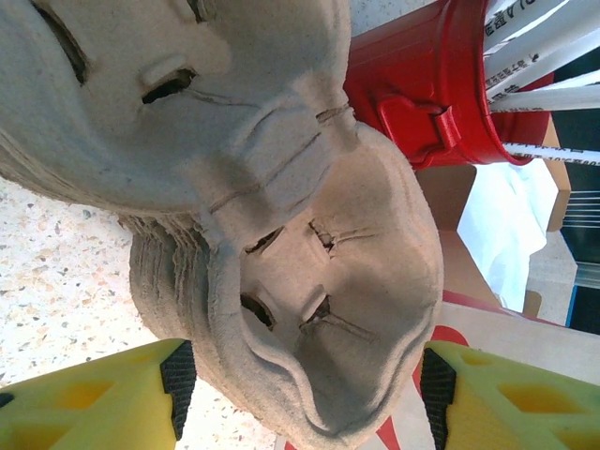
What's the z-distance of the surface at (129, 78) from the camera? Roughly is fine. Around 11 cm.
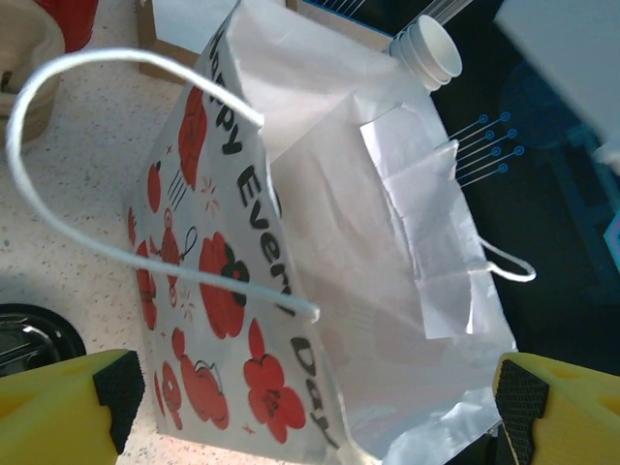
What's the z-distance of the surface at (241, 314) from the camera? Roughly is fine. Around 18 cm.
